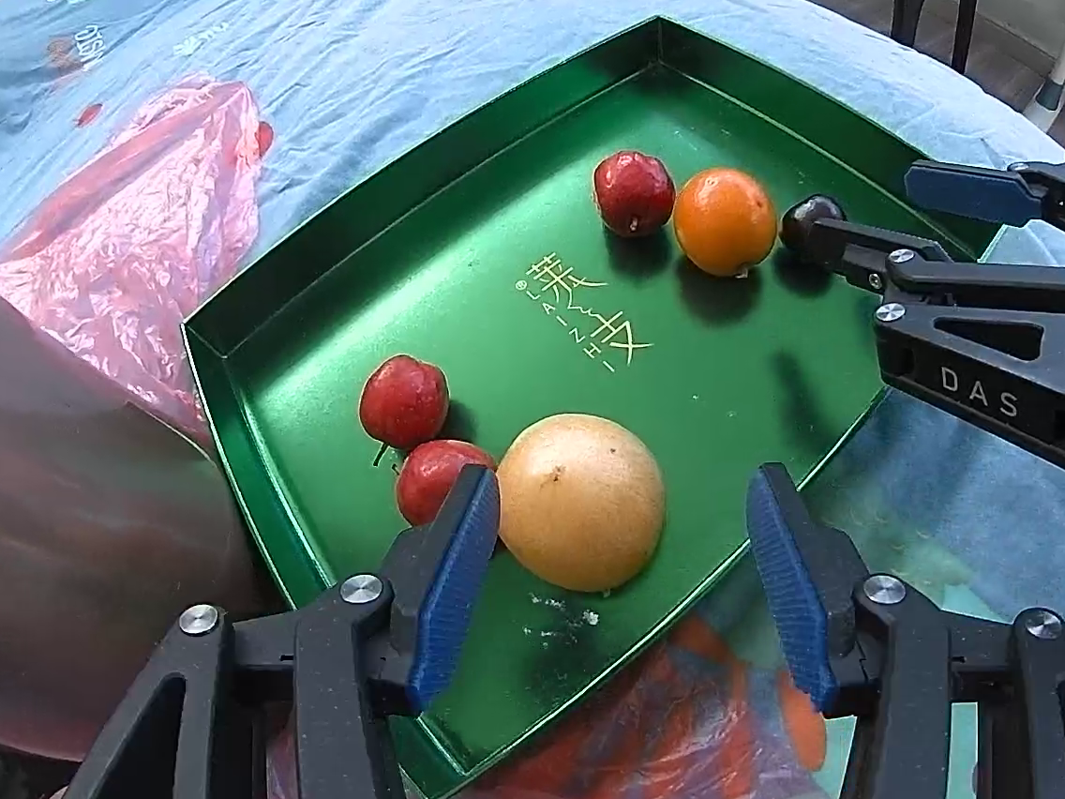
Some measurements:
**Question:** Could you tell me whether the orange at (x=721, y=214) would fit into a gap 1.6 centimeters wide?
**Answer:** No.

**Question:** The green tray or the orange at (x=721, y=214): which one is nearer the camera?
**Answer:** Checking the green tray against the orange at (x=721, y=214), the one with less depth is the orange.

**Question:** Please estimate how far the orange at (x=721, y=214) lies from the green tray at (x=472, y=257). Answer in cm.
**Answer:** The real-world distance between the orange at (x=721, y=214) and the green tray at (x=472, y=257) is approximately 10.9 centimeters.

